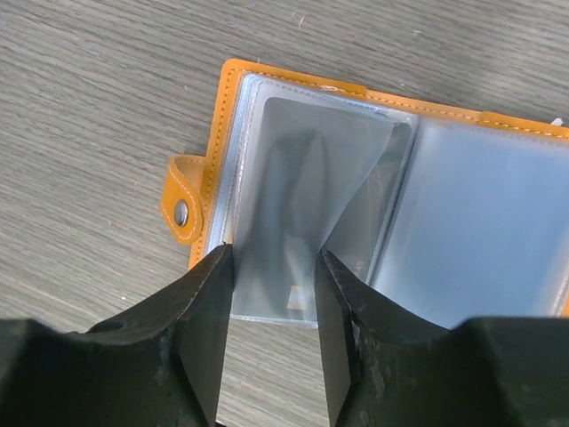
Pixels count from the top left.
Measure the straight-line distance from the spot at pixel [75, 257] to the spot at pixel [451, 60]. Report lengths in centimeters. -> 19.3
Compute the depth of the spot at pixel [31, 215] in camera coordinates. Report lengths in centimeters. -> 19.2
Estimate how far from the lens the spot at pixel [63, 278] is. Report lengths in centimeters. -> 19.7
